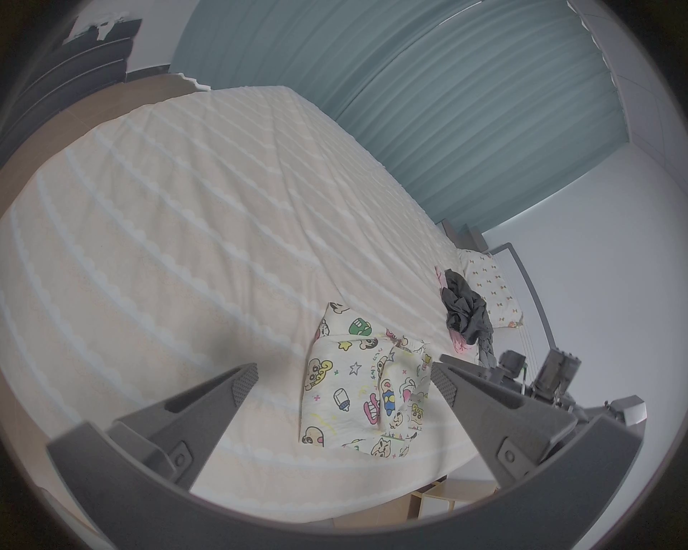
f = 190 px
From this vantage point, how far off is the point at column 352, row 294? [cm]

39.1 centimetres

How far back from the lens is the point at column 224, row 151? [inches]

12.3 inches

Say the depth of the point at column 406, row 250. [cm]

68.8 centimetres

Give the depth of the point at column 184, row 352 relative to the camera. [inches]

6.5 inches

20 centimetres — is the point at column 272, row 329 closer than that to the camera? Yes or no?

No

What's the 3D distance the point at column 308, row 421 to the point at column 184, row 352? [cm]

17.8 centimetres

